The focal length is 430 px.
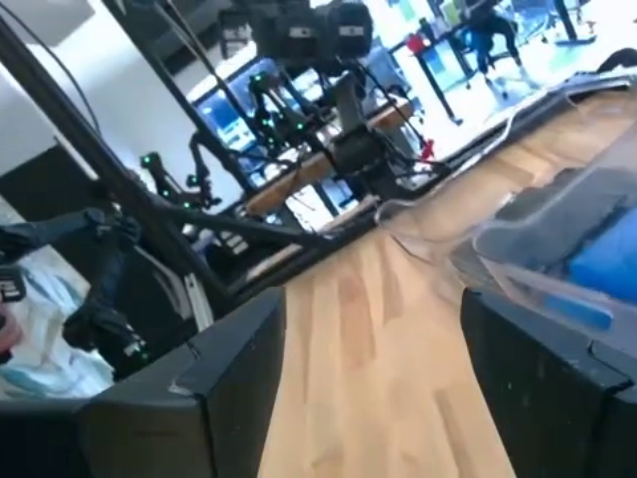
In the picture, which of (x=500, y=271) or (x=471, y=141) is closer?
(x=500, y=271)

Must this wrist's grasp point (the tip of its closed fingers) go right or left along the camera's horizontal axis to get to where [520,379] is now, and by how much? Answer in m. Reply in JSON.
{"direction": "right", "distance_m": 0.022}

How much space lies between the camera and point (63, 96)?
670 millimetres

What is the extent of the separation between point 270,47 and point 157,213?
35.4 cm

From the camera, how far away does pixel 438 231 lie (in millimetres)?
586

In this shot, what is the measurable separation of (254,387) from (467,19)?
4.950 metres

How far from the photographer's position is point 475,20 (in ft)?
13.847

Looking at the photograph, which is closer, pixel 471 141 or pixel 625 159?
pixel 625 159

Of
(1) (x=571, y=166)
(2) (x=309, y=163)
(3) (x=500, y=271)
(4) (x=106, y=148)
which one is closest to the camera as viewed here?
(3) (x=500, y=271)

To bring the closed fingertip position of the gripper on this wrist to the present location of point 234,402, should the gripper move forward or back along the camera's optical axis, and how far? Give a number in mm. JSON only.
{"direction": "back", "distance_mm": 41}

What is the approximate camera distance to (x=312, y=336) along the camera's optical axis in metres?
0.559

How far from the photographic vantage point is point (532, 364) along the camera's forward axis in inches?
3.04

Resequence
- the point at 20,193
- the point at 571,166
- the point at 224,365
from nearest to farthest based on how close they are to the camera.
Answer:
the point at 224,365 < the point at 571,166 < the point at 20,193

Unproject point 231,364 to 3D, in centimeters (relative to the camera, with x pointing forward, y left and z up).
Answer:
(6.7, 1.3, -1.9)

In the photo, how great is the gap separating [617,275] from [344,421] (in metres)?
0.255

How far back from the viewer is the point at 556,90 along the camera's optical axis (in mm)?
681

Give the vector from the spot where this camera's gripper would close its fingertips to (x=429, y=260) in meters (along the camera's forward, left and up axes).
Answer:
(0.428, -0.122, -0.009)

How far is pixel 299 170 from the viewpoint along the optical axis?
1.738 meters

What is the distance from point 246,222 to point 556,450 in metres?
0.718

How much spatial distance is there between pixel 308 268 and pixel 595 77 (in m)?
0.537

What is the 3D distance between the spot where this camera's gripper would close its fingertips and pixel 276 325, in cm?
3.1

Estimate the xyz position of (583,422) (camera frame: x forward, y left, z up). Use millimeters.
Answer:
(64, -41, -29)

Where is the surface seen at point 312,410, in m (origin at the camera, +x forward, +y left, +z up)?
(0.433, 0.005, -0.173)

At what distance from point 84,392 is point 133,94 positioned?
1923 mm

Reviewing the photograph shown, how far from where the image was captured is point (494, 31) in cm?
421.7

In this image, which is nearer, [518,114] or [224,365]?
[224,365]

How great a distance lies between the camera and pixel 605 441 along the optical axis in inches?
2.35
